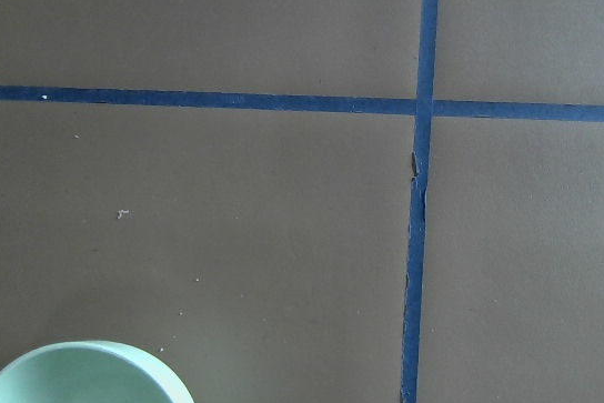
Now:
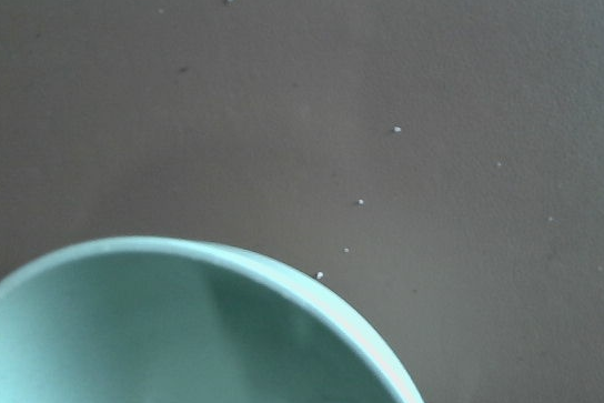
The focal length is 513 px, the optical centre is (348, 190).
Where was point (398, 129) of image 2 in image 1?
[197, 279]
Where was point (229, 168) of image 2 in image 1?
[117, 297]
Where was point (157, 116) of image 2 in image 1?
[81, 272]
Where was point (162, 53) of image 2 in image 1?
[84, 241]
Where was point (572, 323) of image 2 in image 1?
[274, 367]
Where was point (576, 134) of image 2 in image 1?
[273, 282]
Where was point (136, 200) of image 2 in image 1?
[68, 314]
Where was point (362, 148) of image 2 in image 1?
[181, 288]
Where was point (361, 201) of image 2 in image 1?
[181, 313]
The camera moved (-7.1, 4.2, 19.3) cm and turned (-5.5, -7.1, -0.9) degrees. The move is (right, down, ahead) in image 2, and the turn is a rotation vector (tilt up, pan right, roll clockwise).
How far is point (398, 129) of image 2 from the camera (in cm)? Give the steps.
In image 1: (197, 279)
Lens distortion: small
Without the rotation = (197, 279) rotated by (5.5, 7.1, 0.9) degrees = (264, 225)
Parallax in x = 264 - 398 = -134 px
Pixels from centre = 264 - 348 = -84 px
Depth = (focal length · move right - pixels from centre · move ahead) / parallax = (513 · (-7.1) - (-84) · 19.3) / (-134) = (-3642.3 - (-1621.2)) / (-134) = -2021.1 / (-134) = 15.1 cm
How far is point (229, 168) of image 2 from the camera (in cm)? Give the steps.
In image 1: (117, 297)
Lens distortion: small
Without the rotation = (117, 297) rotated by (5.5, 7.1, 0.9) degrees = (191, 240)
Parallax in y = 240 - 168 = 72 px
Pixels from centre = 240 - 190 = 50 px
Depth = (focal length · move down - pixels from centre · move ahead) / parallax = (513 · 4.2 - 50 · 19.3) / 72 = (2154.6 - 965) / 72 = 1189.6 / 72 = 16.5 cm
